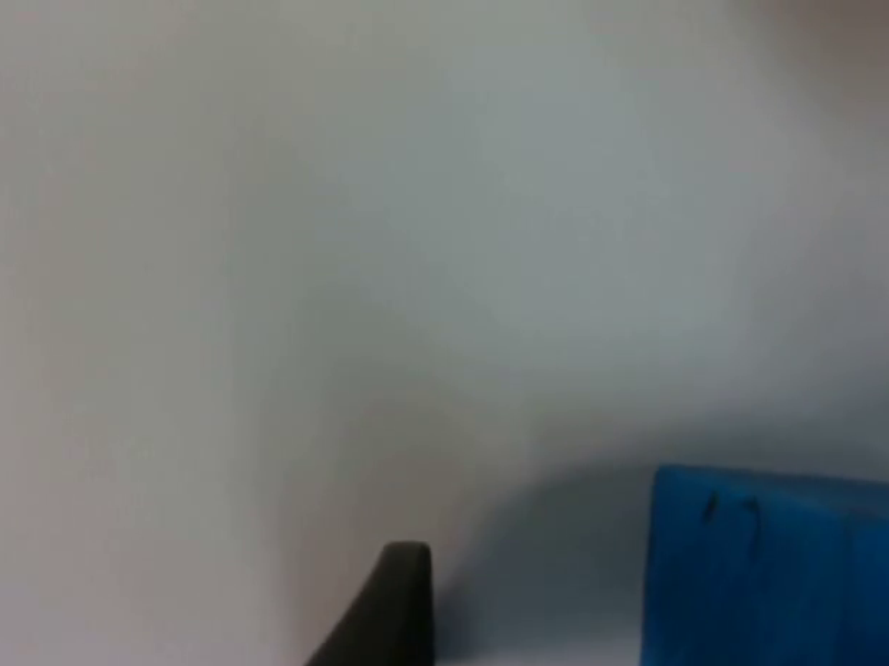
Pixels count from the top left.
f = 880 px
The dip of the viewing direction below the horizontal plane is 82°.
